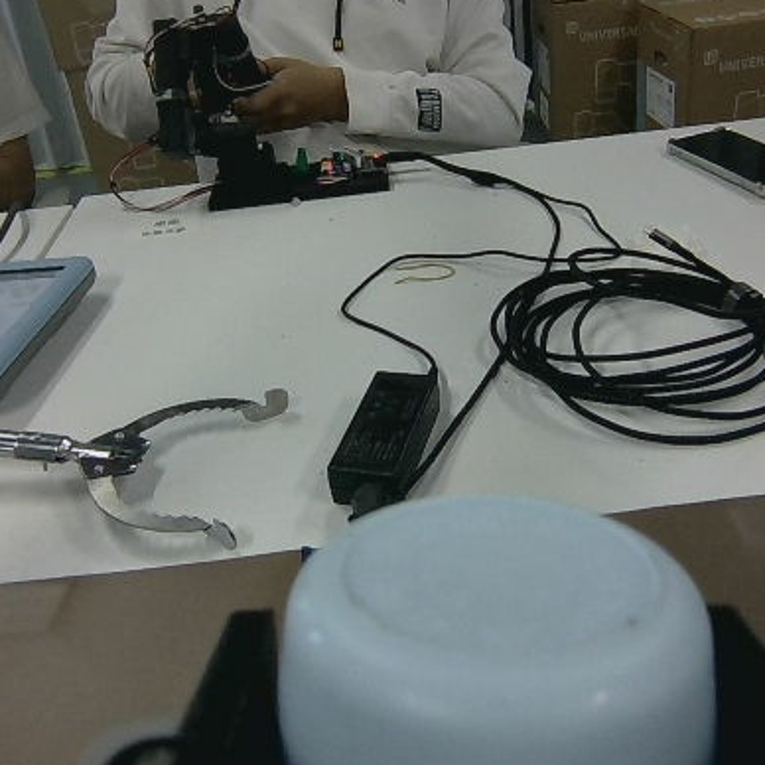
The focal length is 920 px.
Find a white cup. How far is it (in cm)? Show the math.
Location: (511, 643)
Edge pixels: (284, 643), (710, 643)
Span in the image = 710 − 284 = 426 px
True span ≈ 6.0 cm
Distance from the camera = focal length × true span / span in the image = 920 × 6.0 / 426 = 13.0 cm
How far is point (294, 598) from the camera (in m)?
0.137
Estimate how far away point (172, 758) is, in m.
0.107
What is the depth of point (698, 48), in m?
2.378
